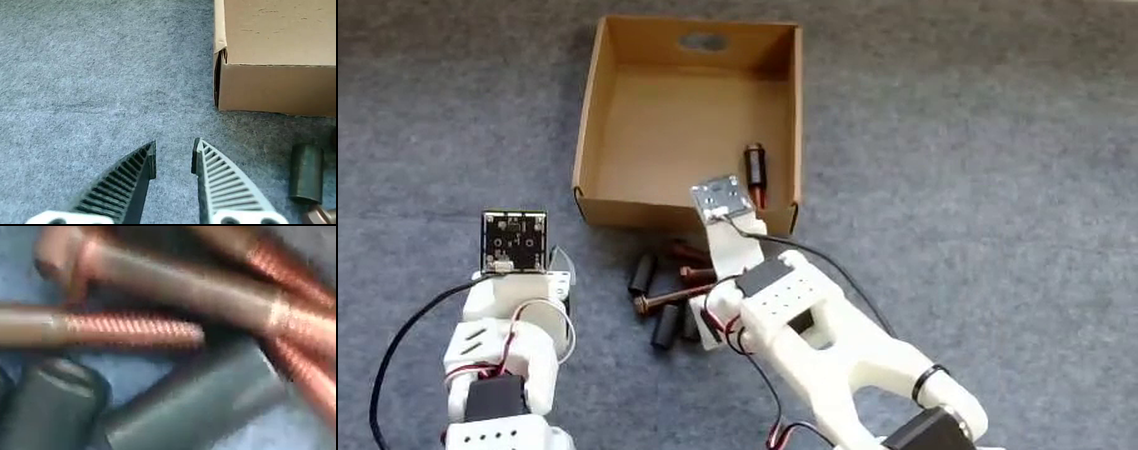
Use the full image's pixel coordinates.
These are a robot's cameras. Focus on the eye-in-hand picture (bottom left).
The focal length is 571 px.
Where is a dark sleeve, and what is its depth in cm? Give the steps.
Location: (187, 411)
Edges: (167, 373), (214, 443)
Size in pixels = sqrt((214 - 167)**2 + (443 - 373)**2) = 84 px
Physical size ~ 1.7 cm
Depth = focal length * physical size / size in pixels = 571 * 1.7 / 84 = 11.6 cm
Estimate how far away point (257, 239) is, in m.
0.11
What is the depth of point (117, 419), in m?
0.12
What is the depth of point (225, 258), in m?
0.12
